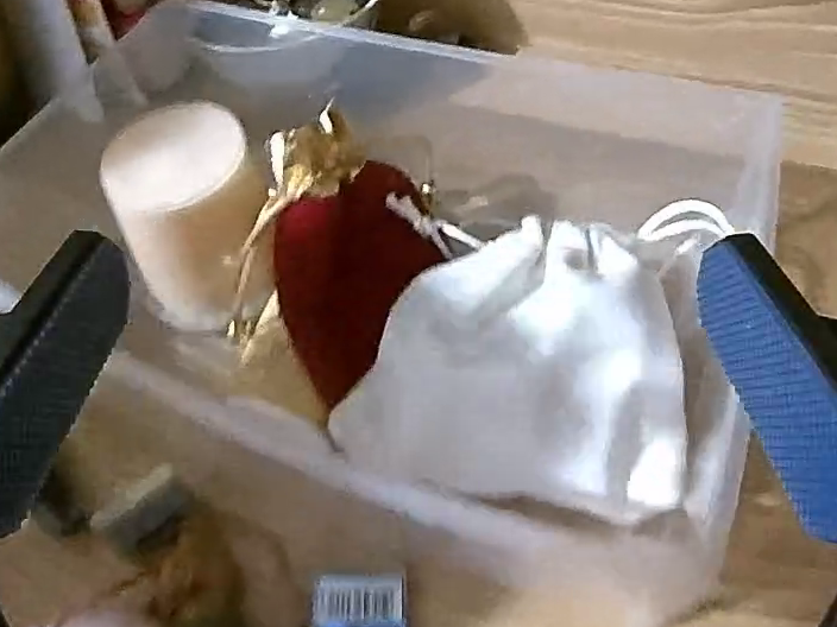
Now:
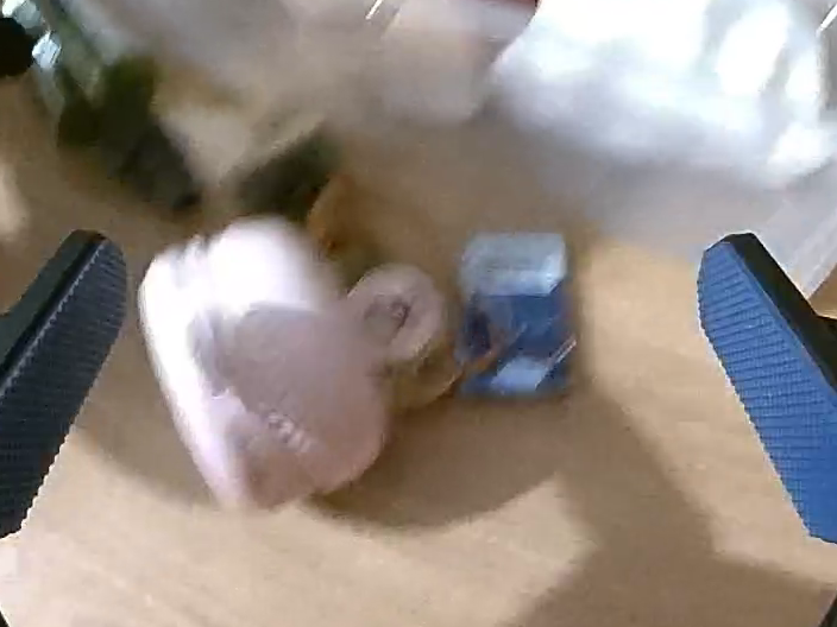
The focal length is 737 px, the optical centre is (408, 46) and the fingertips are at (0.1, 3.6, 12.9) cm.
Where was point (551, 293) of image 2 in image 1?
out of view
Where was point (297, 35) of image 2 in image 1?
[147, 381]
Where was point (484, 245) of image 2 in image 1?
[331, 584]
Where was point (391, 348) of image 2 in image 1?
out of view
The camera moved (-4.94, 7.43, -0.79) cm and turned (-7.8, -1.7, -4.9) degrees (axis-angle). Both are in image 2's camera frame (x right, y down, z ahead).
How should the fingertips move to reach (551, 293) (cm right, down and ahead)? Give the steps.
Match in image 1: out of view, so can't triangulate
Estimated depth ≈ 18.6 cm
Right of the camera ≈ 3.8 cm
Down from the camera ≈ 6.6 cm
From the fingertips = (right, down, depth) - fingertips = (3.8, 6.6, 18.6) - (0.1, 3.6, 12.9) = (3.7, 3.0, 5.7) cm
If I closed now, would that point be between the fingertips? no
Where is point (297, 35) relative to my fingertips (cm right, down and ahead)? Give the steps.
Match in image 1: (147, 381)
Lens distortion: too large to triangulate
Estimated depth ≈ 21.0 cm
Right of the camera = (x - centre x) × depth / focal length = (297 - 408) × 21.0 / 737 = -3.2 cm
Down from the camera = (y - centre y) × depth / focal length = (35 - 46) × 21.0 / 737 = -0.3 cm
From the fingertips = (right, down, depth) - fingertips = (-3.2, -0.3, 21.0) - (0.1, 3.6, 12.9) = (-3.3, -3.9, 8.1) cm
If I closed now, would that point be between the fingertips? no
